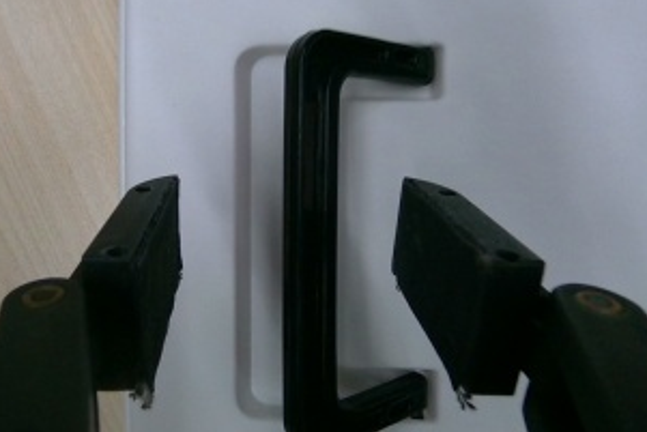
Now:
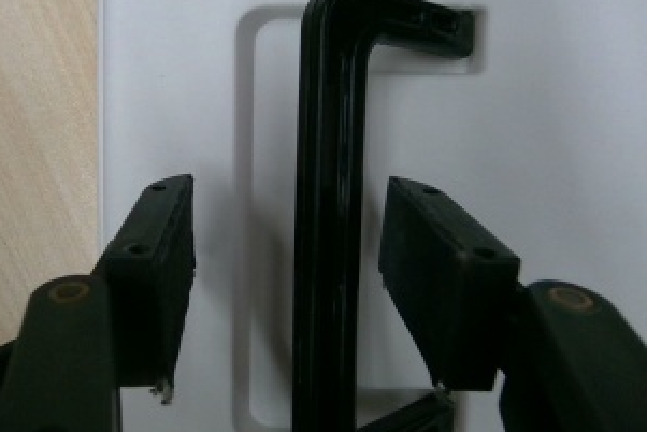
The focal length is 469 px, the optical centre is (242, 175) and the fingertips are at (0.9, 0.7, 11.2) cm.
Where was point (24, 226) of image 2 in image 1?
[55, 234]
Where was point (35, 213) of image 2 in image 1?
[64, 223]
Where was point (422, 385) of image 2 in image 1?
[402, 366]
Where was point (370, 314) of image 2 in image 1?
[346, 300]
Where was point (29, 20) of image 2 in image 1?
[60, 57]
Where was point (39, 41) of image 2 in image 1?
[69, 75]
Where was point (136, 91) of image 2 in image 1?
[152, 117]
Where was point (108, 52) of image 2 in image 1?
[129, 85]
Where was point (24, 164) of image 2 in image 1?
[55, 180]
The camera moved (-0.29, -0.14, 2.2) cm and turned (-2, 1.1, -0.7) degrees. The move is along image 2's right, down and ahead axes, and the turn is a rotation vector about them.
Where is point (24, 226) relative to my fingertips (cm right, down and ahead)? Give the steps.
Same point in image 1: (55, 234)
Lens distortion: small
Corrected for the turn = (55, 234) rotated by (2, -1.1, 0.7) degrees = (45, 215)
Disparity in x = 45 - 24 = 21 px
Pixels from centre = 45 - 242 = -197 px
Depth = (focal length × move right - pixels from centre × move ahead) / disparity = (469 × (-0.29) - (-197) × 2.2) / 21 = (-136.01 - (-433.4)) / 21 = 297.39 / 21 = 14.2 cm
Right of the camera = (x - centre x) × depth / focal length = (24 - 242) × 14.2 / 469 = -6.6 cm
Down from the camera = (y - centre y) × depth / focal length = (226 - 175) × 14.2 / 469 = 1.5 cm
From the fingertips = (right, down, depth) - fingertips = (-6.6, 1.5, 14.2) - (0.9, 0.7, 11.2) = (-7.5, 0.8, 3.0) cm
Between the fingers? no
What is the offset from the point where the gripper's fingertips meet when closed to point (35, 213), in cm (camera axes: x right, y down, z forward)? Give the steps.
Same point in image 1: (64, 223)
Lens distortion: small
Corrected for the turn = (64, 223) rotated by (2, -1.1, 0.7) degrees = (54, 205)
Disparity in x = 54 - 35 = 19 px
Pixels from centre = 54 - 242 = -188 px
Depth = (focal length × move right - pixels from centre × move ahead) / disparity = (469 × (-0.29) - (-188) × 2.2) / 19 = (-136.01 - (-413.6)) / 19 = 277.59 / 19 = 14.6 cm
Right of the camera = (x - centre x) × depth / focal length = (35 - 242) × 14.6 / 469 = -6.4 cm
Down from the camera = (y - centre y) × depth / focal length = (213 - 175) × 14.6 / 469 = 1.2 cm
From the fingertips = (right, down, depth) - fingertips = (-6.4, 1.2, 14.6) - (0.9, 0.7, 11.2) = (-7.3, 0.5, 3.4) cm
Between the fingers? no
